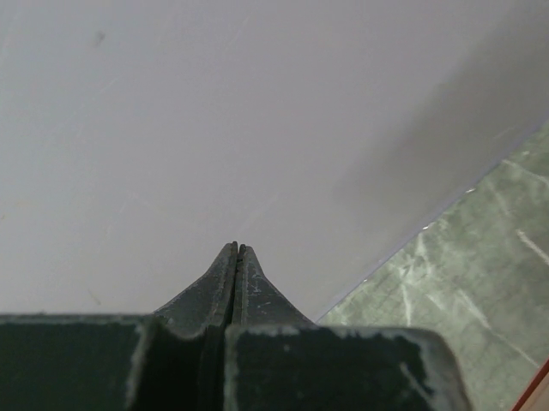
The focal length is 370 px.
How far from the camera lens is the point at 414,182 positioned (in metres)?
0.280

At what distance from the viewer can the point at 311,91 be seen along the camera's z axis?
198 mm

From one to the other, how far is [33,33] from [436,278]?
0.989 ft

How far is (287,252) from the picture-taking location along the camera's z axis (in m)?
0.293

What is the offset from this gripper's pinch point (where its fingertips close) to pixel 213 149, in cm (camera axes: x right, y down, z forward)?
(-2.0, -4.9, 5.5)

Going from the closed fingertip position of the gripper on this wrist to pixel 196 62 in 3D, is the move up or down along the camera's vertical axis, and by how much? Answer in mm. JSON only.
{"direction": "up", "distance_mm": 84}

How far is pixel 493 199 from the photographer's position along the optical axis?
0.285 metres

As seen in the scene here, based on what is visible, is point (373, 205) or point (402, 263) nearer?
point (373, 205)

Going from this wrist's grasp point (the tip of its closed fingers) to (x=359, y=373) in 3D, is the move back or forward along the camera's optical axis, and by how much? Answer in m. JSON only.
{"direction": "back", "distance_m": 0.118}

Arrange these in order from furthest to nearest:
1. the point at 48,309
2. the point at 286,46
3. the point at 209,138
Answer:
1. the point at 48,309
2. the point at 209,138
3. the point at 286,46

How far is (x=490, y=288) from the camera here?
271mm

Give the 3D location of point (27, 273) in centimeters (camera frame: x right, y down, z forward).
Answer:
(-15.5, 4.3, 22.3)

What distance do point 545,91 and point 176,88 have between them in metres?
0.243

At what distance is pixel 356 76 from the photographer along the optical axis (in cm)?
20.1

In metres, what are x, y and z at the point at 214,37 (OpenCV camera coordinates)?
(-0.027, -0.074, 0.162)

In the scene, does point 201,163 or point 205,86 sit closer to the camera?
point 205,86

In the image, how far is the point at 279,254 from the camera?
0.958 feet

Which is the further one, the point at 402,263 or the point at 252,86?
the point at 402,263

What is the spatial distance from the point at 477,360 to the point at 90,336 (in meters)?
0.298

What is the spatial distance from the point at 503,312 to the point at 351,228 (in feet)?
0.387

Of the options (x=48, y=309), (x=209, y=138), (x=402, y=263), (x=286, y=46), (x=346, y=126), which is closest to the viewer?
(x=286, y=46)

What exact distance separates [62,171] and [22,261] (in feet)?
0.246

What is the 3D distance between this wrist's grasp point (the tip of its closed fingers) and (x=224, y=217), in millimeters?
98

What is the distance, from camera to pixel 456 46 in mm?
209

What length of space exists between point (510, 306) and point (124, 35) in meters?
0.285

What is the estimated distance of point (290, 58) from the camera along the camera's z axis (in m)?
0.181

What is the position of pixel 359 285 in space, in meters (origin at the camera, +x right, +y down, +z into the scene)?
(0.079, 0.075, 0.348)
